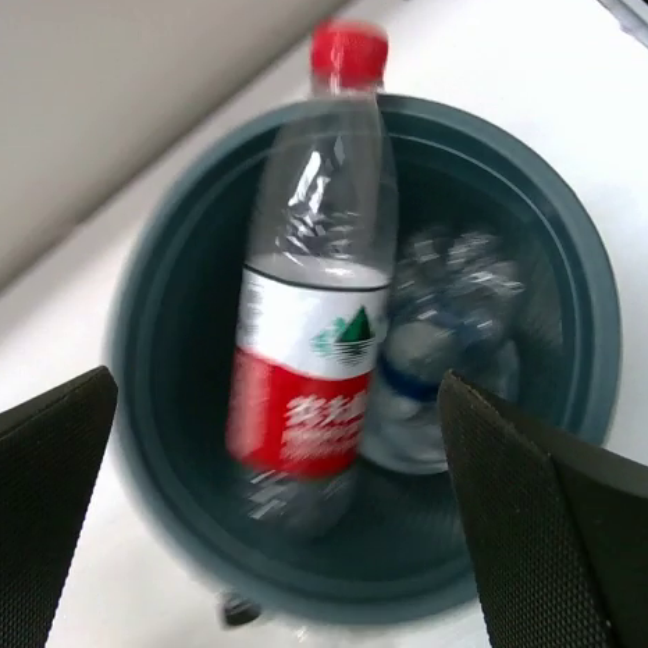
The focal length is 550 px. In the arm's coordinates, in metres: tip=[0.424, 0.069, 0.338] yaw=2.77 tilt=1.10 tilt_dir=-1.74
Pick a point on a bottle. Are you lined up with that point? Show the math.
Bottle: at (317, 276)
Spot straight below the gripper: (371, 397)
Error right in the image: about -0.012 m
Error up in the image: about 0.048 m
Image right, in the arm's axes = (cos(yaw), sin(yaw)) = (cos(2.77), sin(2.77)) = (-0.932, 0.363)
Image up, in the arm's axes = (-sin(yaw), cos(yaw)) = (-0.363, -0.932)
Move = error right * image right + error up * image up = -0.012 * (-0.932, 0.363) + 0.048 * (-0.363, -0.932) = (-0.006, -0.049) m
New position = tip + move = (0.424, 0.069) + (-0.006, -0.049) = (0.418, 0.020) m
Length of the move = sqrt((-0.006)^2 + (-0.049)^2) = 0.049 m
Lined up (within 0.02 m)? 0.049 >= 0.02, so no
